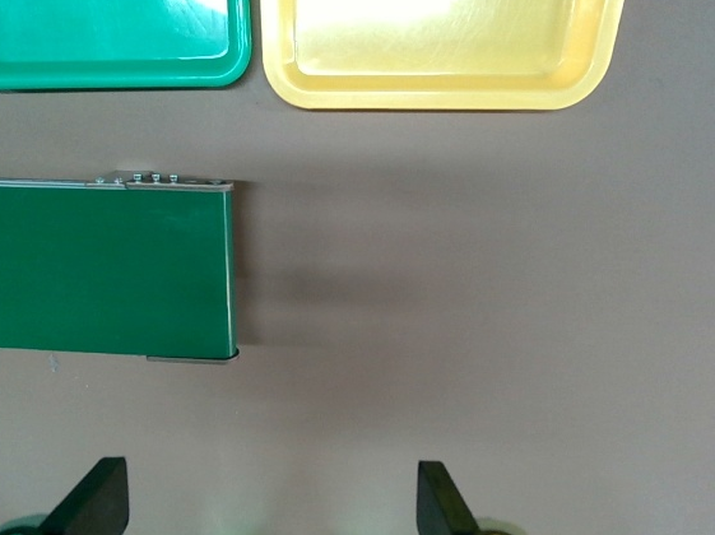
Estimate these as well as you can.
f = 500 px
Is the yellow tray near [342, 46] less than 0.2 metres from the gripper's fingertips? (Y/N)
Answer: N
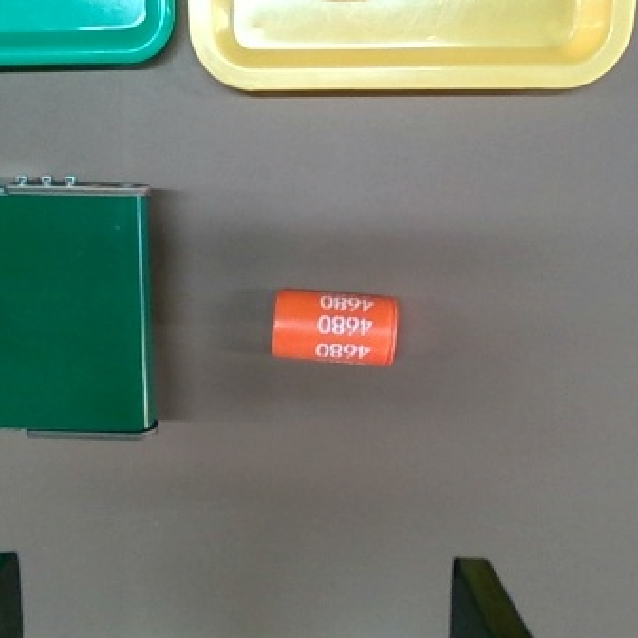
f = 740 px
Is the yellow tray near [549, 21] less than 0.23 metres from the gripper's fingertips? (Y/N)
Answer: N
